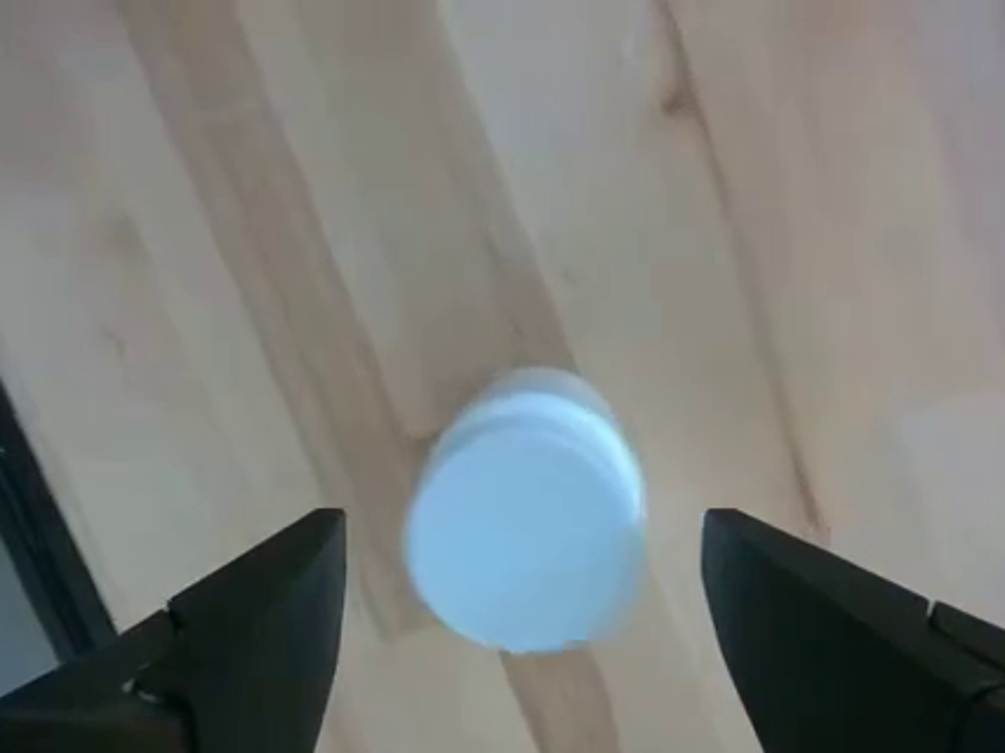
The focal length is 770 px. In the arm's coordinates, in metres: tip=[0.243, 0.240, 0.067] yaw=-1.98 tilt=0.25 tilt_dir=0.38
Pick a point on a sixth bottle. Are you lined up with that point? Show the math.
Sixth bottle: at (523, 511)
Spot straight below the gripper: (548, 529)
Gap right in the picture ≈ -0.003 m
Gap up in the picture ≈ 0.003 m
Picture right, in the arm's axes = (cos(yaw), sin(yaw)) = (cos(-1.98), sin(-1.98)) = (-0.398, -0.917)
Picture up, in the arm's axes = (-sin(yaw), cos(yaw)) = (0.917, -0.398)
Move = gap right * picture right + gap up * picture up = -0.003 * (-0.398, -0.917) + 0.003 * (0.917, -0.398) = (0.004, 0.002) m
Goal = tip + move = (0.243, 0.240) + (0.004, 0.002) = (0.247, 0.242) m
Length of the move = sqrt(0.004^2 + 0.002^2) = 0.004 m
Lined up (within 0.02 m)? 0.004 < 0.02, so yes
